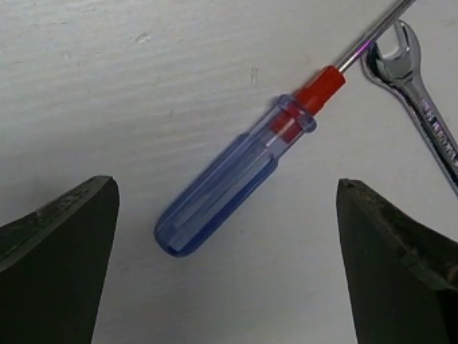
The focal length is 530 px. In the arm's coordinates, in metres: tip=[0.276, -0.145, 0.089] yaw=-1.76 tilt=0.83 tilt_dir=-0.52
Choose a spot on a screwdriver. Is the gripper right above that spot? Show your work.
Screwdriver: at (246, 163)
Spot straight below the gripper: (171, 151)
Gap right in the image ≈ 0.028 m
Gap up in the image ≈ -0.005 m
Image right, in the arm's axes = (cos(yaw), sin(yaw)) = (cos(-1.76), sin(-1.76)) = (-0.188, -0.982)
Image up, in the arm's axes = (-sin(yaw), cos(yaw)) = (0.982, -0.188)
Move = gap right × image right + gap up × image up = 0.028 × (-0.188, -0.982) + (-0.005) × (0.982, -0.188) = (-0.010, -0.027) m
Target = tip + move = (0.276, -0.145) + (-0.010, -0.027) = (0.266, -0.172) m
Distance to move = √((-0.010)² + (-0.027)²) = 0.029 m
Lined up (within 0.02 m)? 0.029 ≥ 0.02, so no
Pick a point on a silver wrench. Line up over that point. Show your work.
Silver wrench: at (395, 73)
Spot straight below the gripper: (171, 151)
Gap right in the image ≈ 0.104 m
Gap up in the image ≈ 0.032 m
Image right, in the arm's axes = (cos(yaw), sin(yaw)) = (cos(-1.76), sin(-1.76)) = (-0.188, -0.982)
Image up, in the arm's axes = (-sin(yaw), cos(yaw)) = (0.982, -0.188)
Move = gap right × image right + gap up × image up = 0.104 × (-0.188, -0.982) + 0.032 × (0.982, -0.188) = (0.012, -0.108) m
Target = tip + move = (0.276, -0.145) + (0.012, -0.108) = (0.288, -0.253) m
Distance to move = √(0.012² + (-0.108)²) = 0.109 m
Lined up before the move (within 0.02 m)? 0.109 ≥ 0.02, so no
